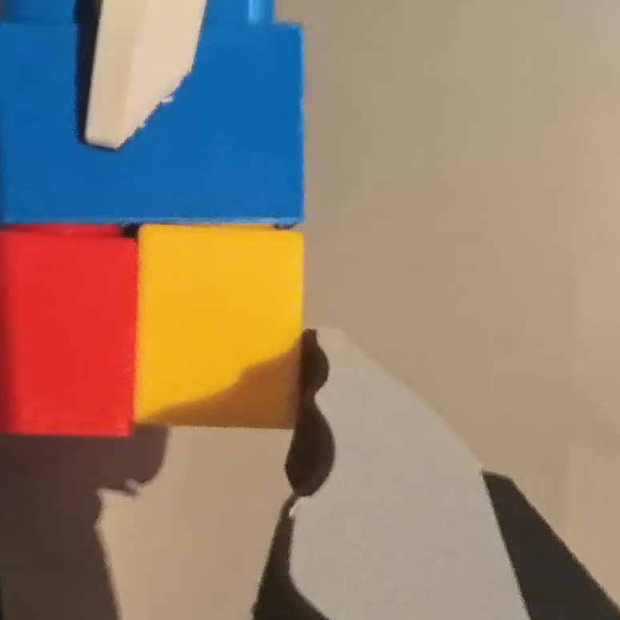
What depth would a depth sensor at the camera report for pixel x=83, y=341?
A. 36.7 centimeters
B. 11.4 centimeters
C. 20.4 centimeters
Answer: B. 11.4 centimeters
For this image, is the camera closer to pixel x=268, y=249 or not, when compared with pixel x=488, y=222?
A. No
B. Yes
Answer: B. Yes
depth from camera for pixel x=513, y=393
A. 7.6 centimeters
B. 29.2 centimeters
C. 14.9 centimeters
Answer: B. 29.2 centimeters
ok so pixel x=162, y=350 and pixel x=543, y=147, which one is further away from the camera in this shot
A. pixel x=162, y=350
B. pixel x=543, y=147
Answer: B. pixel x=543, y=147
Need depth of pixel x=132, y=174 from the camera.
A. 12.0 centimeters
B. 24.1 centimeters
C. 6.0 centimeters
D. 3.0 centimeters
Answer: A. 12.0 centimeters
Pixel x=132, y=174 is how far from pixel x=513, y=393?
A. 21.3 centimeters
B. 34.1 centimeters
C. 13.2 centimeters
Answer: A. 21.3 centimeters
